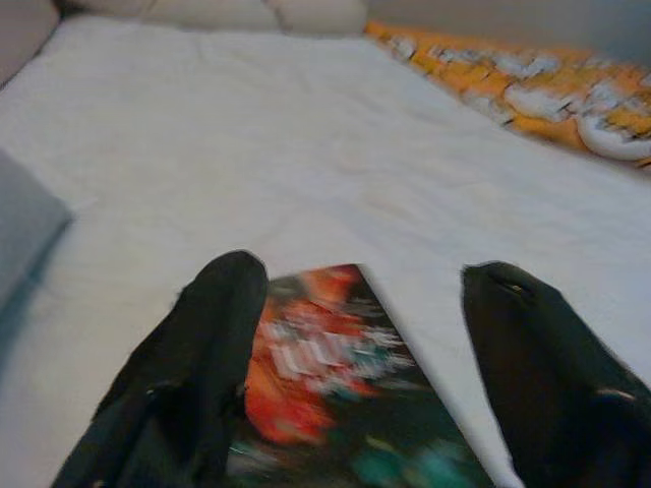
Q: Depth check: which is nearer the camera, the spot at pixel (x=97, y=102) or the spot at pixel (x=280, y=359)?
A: the spot at pixel (x=280, y=359)
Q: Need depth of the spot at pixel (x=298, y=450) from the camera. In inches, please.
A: 9.1 inches
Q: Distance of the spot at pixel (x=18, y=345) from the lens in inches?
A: 10.1 inches
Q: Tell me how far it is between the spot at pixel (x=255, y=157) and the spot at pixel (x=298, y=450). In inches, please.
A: 13.9 inches
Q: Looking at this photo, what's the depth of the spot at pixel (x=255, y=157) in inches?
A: 19.6 inches
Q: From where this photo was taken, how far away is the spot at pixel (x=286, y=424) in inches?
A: 9.5 inches
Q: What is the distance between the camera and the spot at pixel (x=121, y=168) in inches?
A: 17.1 inches
